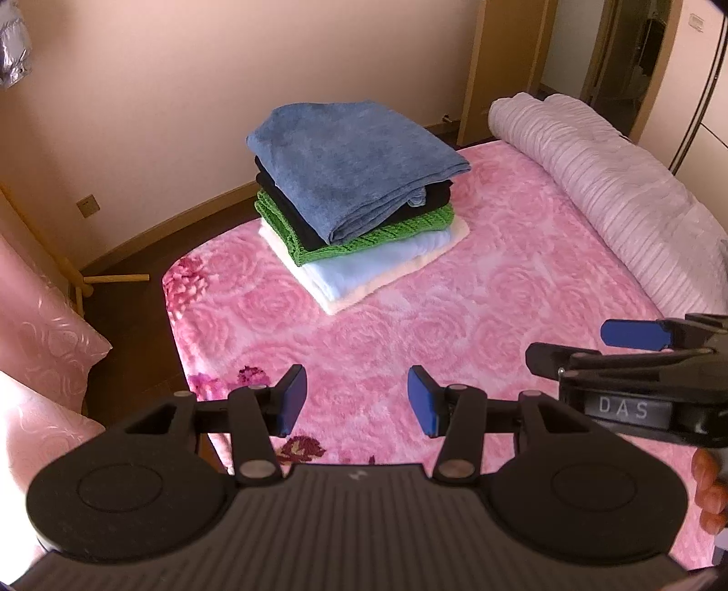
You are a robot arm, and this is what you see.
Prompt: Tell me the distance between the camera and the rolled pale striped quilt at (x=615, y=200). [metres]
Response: Roughly 0.610 metres.

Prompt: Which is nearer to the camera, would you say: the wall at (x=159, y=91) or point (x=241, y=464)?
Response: Point (x=241, y=464).

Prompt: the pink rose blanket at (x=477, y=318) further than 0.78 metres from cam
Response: No.

